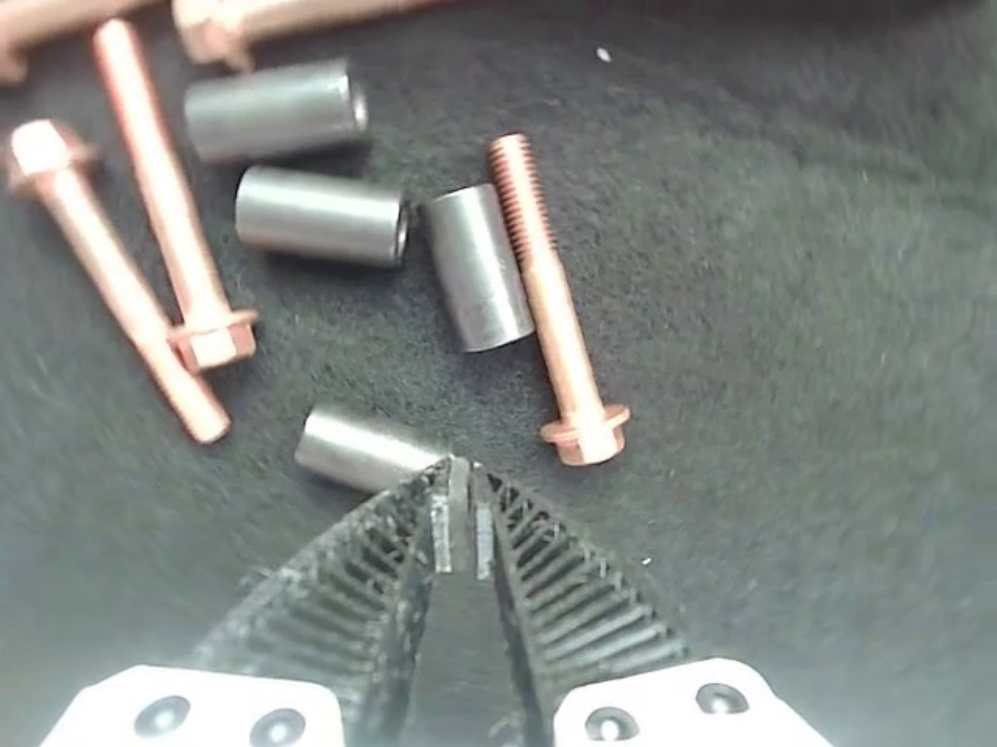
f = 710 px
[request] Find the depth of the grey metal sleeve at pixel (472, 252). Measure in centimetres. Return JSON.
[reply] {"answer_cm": 15.4}
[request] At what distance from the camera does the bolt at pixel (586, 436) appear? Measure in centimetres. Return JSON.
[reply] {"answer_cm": 16.1}
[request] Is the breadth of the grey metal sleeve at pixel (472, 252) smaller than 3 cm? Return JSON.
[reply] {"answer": true}
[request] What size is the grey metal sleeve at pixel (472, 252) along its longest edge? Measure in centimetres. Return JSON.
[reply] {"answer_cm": 3.4}
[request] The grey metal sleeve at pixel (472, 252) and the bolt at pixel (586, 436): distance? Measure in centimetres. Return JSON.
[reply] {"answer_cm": 4.9}
